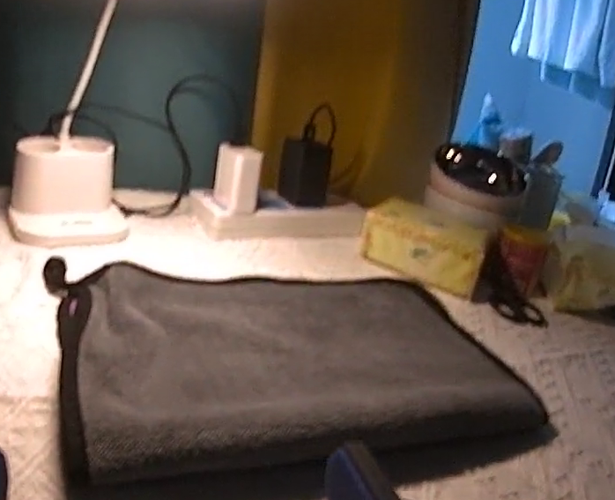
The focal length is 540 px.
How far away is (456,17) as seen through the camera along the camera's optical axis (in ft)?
1.990

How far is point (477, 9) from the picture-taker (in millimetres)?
610

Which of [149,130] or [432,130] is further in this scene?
[432,130]

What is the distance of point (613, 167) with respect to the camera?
1.127m

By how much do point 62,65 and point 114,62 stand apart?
0.166 ft

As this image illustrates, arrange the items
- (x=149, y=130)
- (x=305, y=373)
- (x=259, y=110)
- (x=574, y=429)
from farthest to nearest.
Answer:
(x=259, y=110) → (x=149, y=130) → (x=574, y=429) → (x=305, y=373)

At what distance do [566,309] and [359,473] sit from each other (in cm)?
52.0

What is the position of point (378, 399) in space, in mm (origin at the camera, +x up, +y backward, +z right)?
(-80, -291, 42)

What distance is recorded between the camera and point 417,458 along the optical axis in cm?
28.4

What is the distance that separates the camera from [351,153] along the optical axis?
644mm

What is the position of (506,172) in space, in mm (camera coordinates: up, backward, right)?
(97, -627, 247)

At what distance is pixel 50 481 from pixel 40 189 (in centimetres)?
31.2

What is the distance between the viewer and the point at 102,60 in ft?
1.566

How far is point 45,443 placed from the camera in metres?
0.221

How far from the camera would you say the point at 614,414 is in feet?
1.239

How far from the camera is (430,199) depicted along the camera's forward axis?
614mm

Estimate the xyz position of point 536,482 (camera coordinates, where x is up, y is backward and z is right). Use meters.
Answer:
(-0.131, -0.286, 0.147)

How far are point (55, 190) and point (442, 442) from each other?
0.378 m

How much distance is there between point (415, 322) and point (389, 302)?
0.034 m

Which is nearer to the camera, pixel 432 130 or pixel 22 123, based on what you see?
pixel 22 123

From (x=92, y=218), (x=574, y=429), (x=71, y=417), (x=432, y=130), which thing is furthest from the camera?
(x=432, y=130)

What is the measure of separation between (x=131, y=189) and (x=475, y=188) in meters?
0.394

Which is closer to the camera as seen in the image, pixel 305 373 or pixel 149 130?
pixel 305 373
